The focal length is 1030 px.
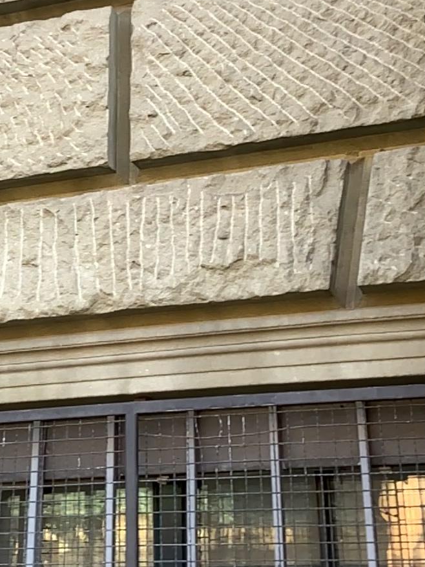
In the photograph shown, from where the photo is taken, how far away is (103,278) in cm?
233

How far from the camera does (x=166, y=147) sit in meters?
2.37

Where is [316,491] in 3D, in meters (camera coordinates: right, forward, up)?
(0.21, 2.20, -0.43)

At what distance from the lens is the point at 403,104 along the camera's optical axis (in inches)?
86.1

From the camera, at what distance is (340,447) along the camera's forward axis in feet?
7.50

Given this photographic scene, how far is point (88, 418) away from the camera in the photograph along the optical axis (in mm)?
2462

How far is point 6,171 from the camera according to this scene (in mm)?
2486

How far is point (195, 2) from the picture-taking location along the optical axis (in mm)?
2445

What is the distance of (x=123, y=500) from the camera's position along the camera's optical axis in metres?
2.33

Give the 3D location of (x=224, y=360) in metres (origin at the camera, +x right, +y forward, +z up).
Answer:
(0.03, 2.27, -0.17)

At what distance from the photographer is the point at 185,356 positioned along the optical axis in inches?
90.3
